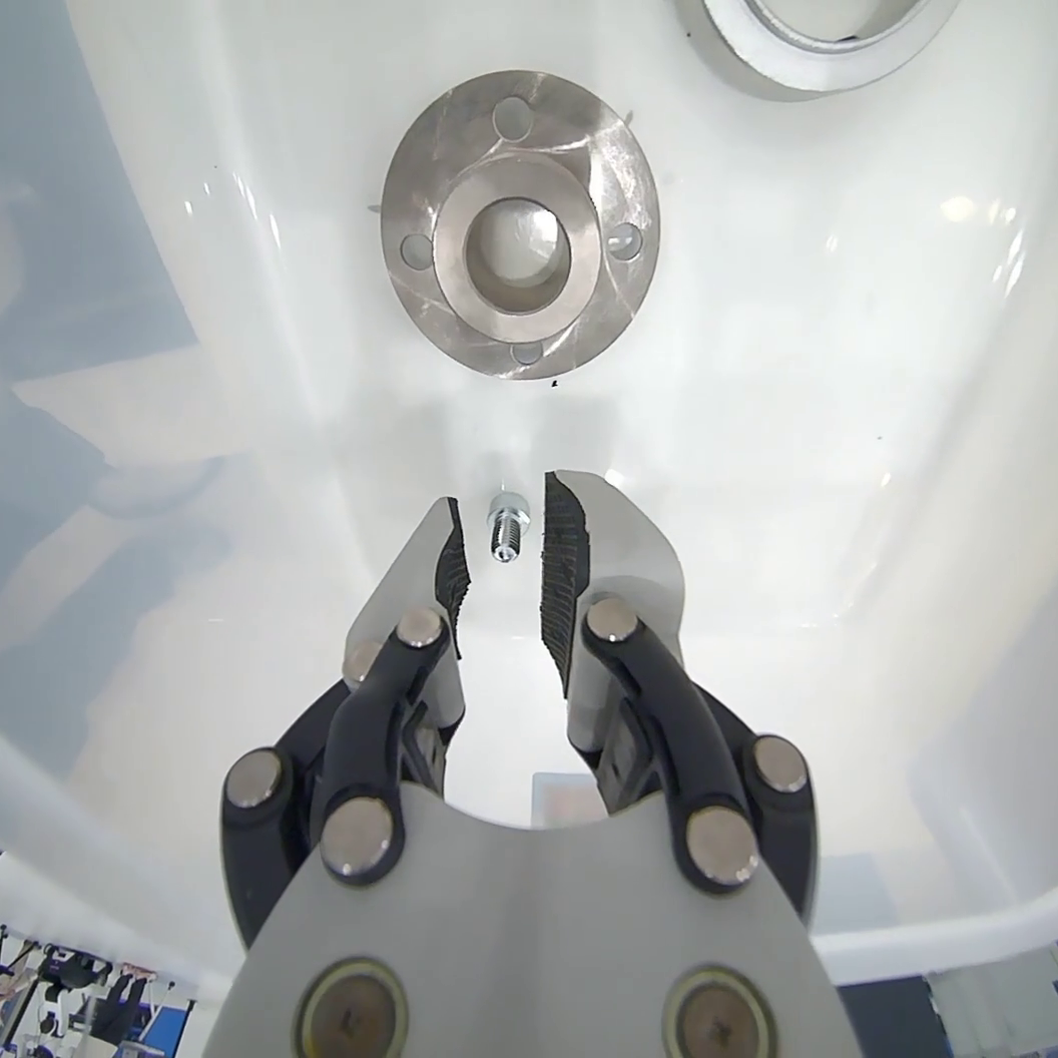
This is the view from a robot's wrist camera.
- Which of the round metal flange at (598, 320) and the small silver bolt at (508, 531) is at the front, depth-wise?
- The round metal flange.
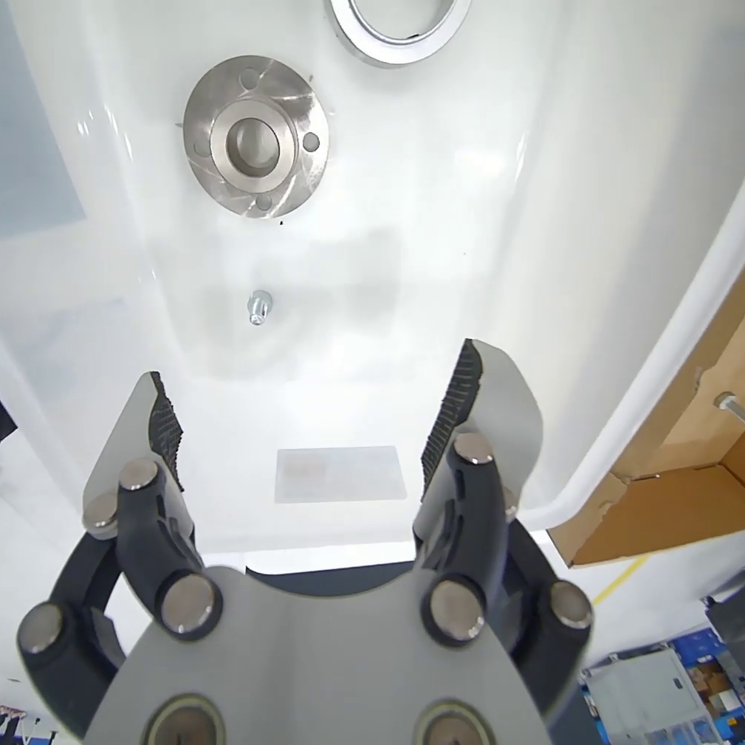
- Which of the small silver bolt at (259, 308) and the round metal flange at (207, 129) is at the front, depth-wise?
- The round metal flange.
